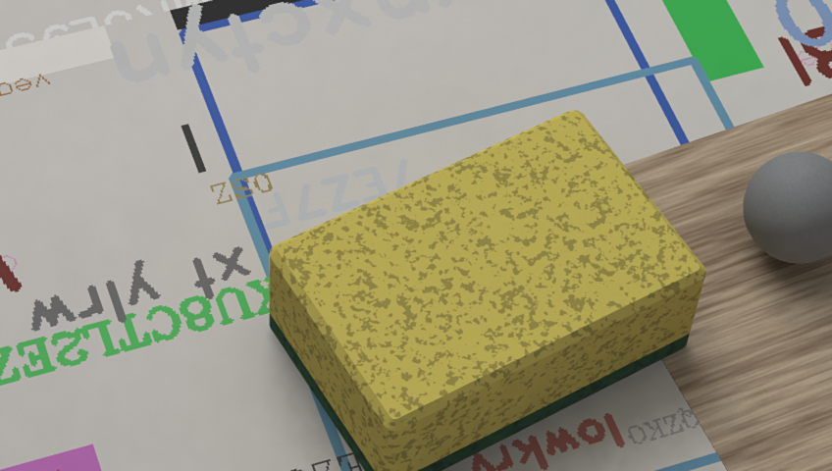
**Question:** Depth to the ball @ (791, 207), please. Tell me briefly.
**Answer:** 25.4 in from the camera.

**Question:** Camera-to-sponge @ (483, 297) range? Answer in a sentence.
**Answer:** The depth is 24.0 in.

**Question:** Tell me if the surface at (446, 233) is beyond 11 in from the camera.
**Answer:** yes

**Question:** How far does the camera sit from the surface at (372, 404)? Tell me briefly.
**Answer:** Maybe 23.3 in.

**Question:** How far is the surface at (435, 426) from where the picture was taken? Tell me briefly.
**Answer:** Estimated at 23.6 in.

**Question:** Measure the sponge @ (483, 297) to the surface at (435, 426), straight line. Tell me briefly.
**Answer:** Roughly 1.4 in in a straight line.

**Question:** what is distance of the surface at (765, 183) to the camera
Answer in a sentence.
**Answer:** It's about 25.6 in away.

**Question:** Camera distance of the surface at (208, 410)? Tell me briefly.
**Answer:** Estimated at 24.8 in.

